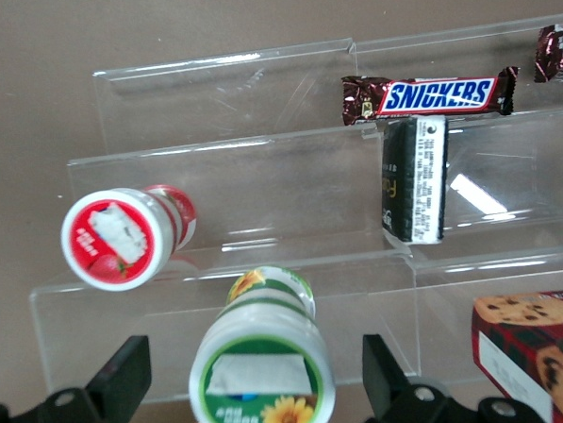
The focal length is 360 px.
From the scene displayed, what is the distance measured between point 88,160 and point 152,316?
0.187 metres

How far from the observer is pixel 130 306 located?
0.828ft

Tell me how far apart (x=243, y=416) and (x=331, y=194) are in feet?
0.817

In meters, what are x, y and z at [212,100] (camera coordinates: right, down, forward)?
(-0.066, -0.106, 0.346)

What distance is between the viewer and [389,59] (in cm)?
34.0

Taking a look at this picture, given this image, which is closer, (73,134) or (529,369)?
(529,369)

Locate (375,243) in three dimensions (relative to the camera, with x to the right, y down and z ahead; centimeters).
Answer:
(9.1, 3.0, 35.0)

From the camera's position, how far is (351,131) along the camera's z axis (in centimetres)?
34.7

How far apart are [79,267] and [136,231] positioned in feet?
0.121

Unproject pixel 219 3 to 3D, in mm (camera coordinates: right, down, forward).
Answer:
(-58, -193, 336)

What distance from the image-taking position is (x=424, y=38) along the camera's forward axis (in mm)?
338

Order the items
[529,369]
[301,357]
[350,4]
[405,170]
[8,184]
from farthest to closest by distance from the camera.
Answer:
[8,184], [350,4], [405,170], [529,369], [301,357]

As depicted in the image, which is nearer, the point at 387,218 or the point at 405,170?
the point at 405,170

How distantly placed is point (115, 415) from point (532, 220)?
38.8 centimetres

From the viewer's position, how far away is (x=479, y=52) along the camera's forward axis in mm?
339

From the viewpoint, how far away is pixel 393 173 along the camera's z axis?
228 mm

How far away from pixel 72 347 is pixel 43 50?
0.912ft

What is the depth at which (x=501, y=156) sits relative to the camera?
34.7cm

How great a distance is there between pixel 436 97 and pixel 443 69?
0.067 metres

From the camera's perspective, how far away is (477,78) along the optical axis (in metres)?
0.293

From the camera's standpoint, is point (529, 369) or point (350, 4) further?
point (350, 4)

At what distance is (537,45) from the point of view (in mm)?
337

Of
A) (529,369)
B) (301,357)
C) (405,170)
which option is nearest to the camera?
(301,357)
